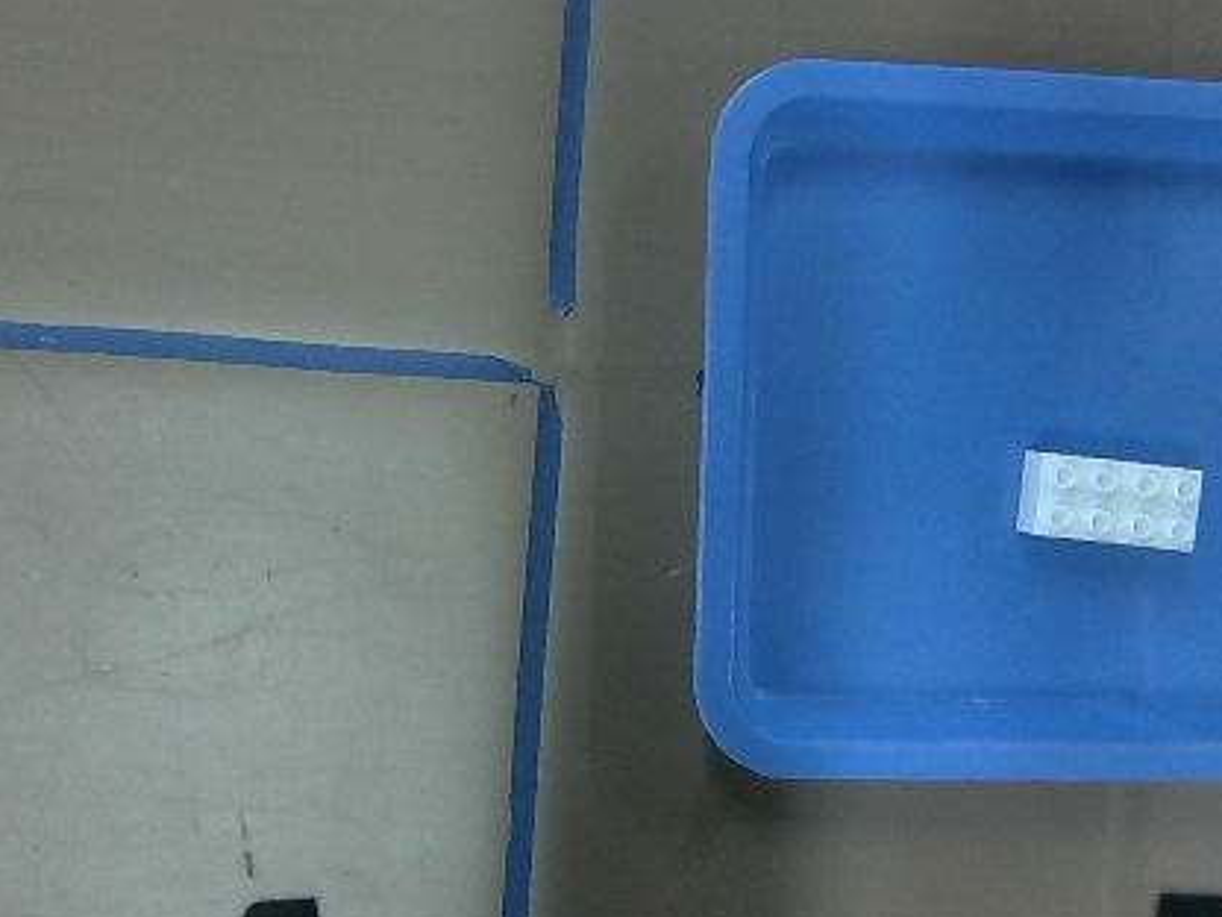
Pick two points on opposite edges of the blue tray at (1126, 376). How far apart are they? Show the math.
Actual size: about 26.4 cm
Opposite edges: (1112, 776), (1138, 80)
Size in pixels = sqrt((1138 - 1112)^2 + (776 - 80)^2) = 696 px
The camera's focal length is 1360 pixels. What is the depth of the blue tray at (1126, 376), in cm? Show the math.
Distance from the camera = focal length * actual size / size in pixels = 1360 * 26.4 / 696 = 51.6 cm
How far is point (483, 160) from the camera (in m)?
0.521
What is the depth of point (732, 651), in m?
0.506
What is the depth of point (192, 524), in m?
0.514
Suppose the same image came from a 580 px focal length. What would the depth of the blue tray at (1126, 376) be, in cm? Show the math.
Distance from the camera = focal length * actual size / size in pixels = 580 * 26.4 / 696 = 22.0 cm
